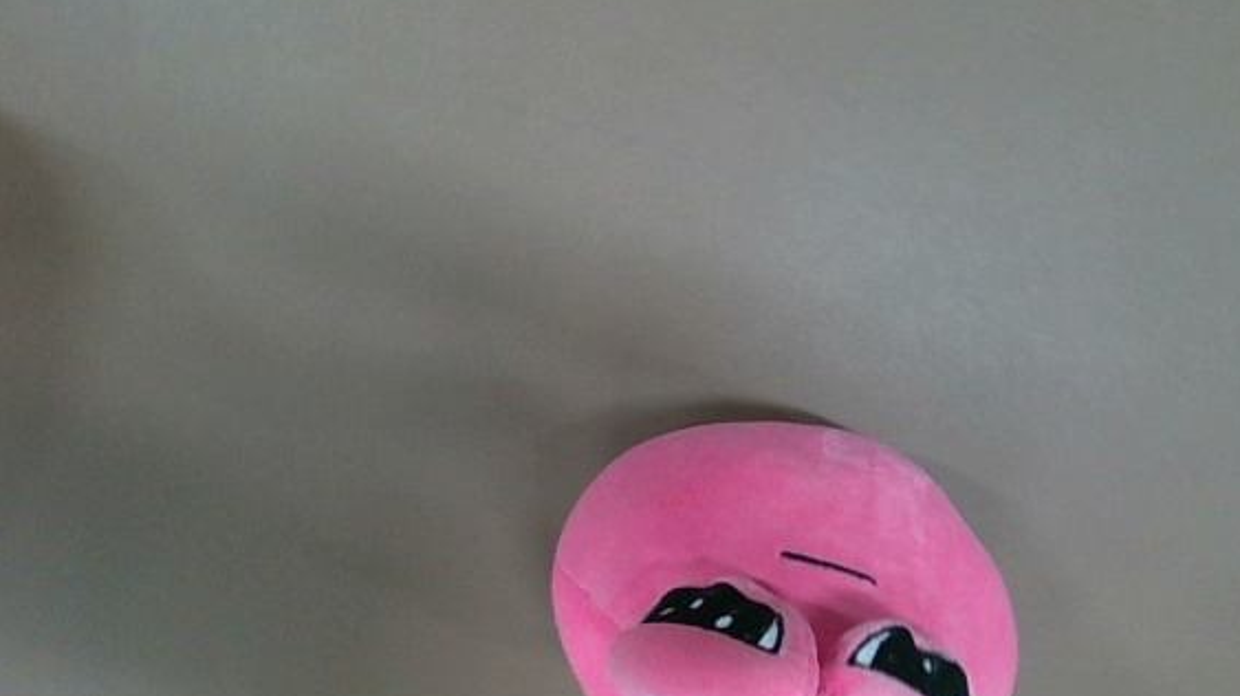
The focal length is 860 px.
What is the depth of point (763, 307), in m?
0.38
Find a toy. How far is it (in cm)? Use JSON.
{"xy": [778, 624], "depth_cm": 24.7}
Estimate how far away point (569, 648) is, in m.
0.33
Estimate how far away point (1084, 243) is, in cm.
36.8
